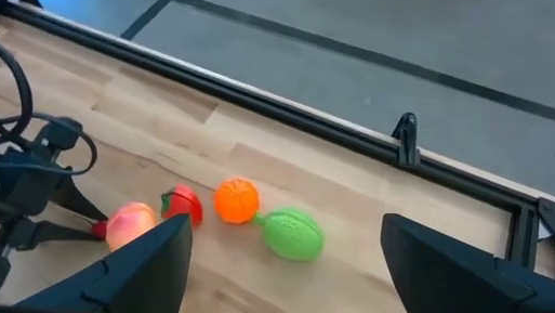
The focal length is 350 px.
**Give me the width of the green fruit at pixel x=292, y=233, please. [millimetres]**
58 mm.

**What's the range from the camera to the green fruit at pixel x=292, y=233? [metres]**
0.364 m.

